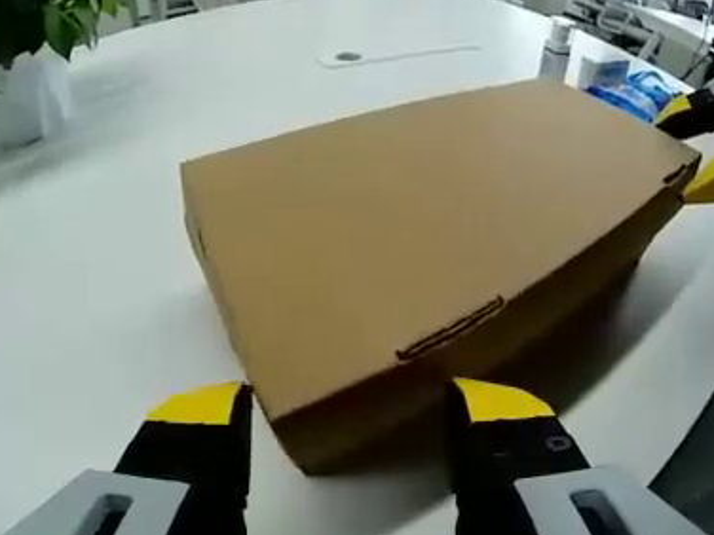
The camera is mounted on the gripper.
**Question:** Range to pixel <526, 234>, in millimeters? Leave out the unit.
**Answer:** 139

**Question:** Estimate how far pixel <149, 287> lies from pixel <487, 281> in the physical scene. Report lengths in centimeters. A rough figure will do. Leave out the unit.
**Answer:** 23

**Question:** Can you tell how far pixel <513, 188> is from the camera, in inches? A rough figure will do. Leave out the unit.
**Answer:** 6

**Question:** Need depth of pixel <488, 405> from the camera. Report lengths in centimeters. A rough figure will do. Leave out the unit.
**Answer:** 10

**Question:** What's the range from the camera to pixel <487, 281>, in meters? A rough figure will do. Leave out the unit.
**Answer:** 0.12

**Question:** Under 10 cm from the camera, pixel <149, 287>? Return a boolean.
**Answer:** false

